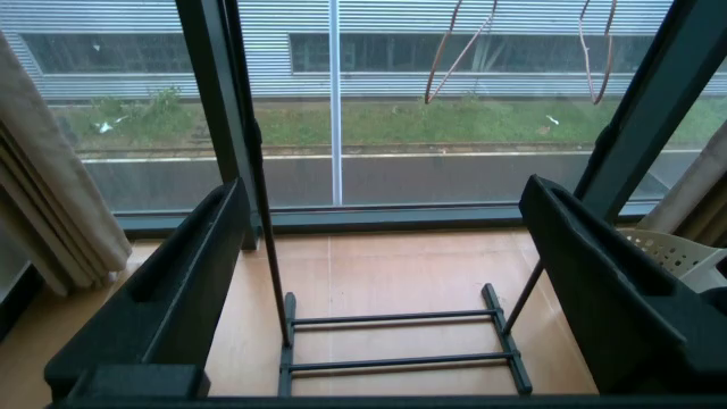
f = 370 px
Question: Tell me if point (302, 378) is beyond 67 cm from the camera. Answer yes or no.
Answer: yes

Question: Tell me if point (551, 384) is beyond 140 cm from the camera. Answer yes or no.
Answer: no

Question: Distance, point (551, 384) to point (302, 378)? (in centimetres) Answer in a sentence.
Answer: Point (302, 378) lies at a distance from point (551, 384) of about 74.5 cm.

